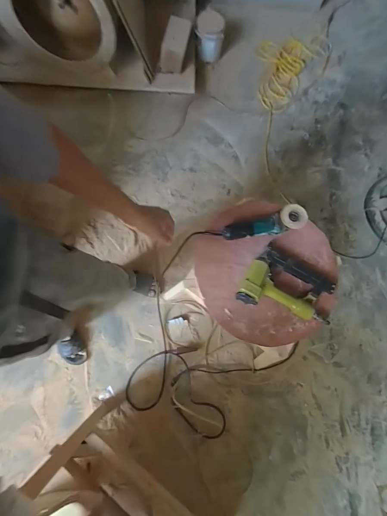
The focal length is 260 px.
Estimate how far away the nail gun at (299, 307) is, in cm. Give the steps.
Edges: (242, 280), (329, 323)
Real size ≈ 33.5 cm
Size in pixels = √((329 − 242)² + (323 − 280)²) = 97 px
Depth = focal length × real size ÷ size in pixels = 260 × 33.5 ÷ 97 = 89.8 cm
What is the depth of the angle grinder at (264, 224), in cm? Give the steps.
Edges: (222, 235), (307, 213)
Real size ≈ 31.9 cm
Size in pixels = √((307 − 222)² + (235 − 213)²) = 88 px
Depth = focal length × real size ÷ size in pixels = 260 × 31.9 ÷ 88 = 94.2 cm
